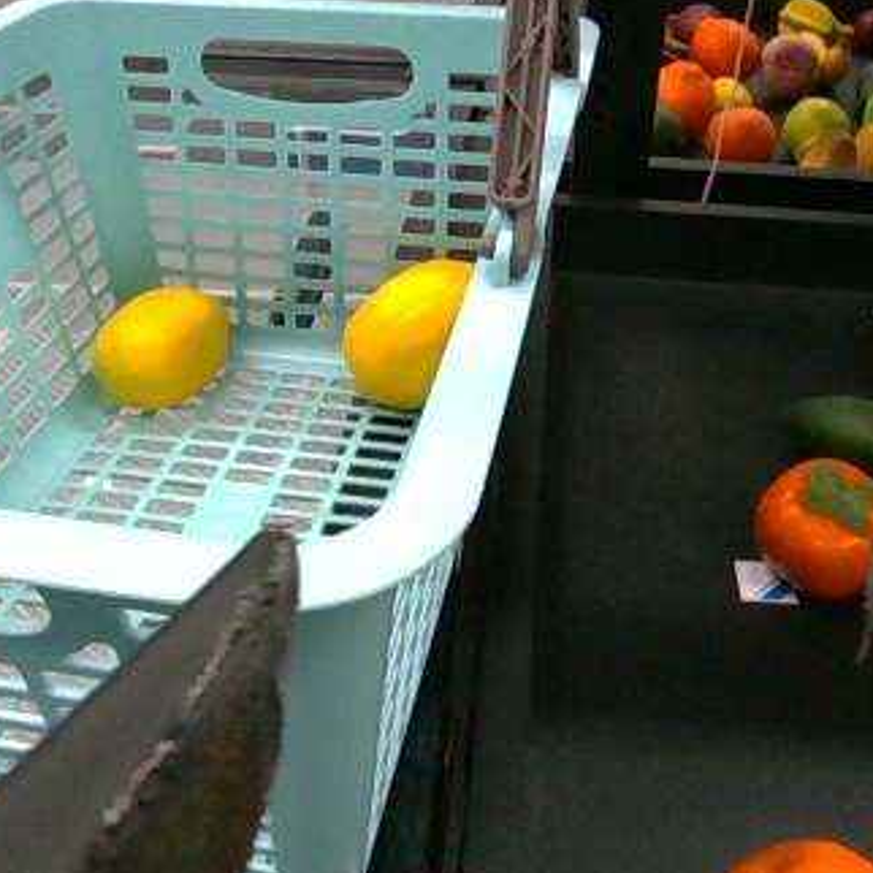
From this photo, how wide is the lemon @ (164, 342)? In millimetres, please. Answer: Approximately 64 mm
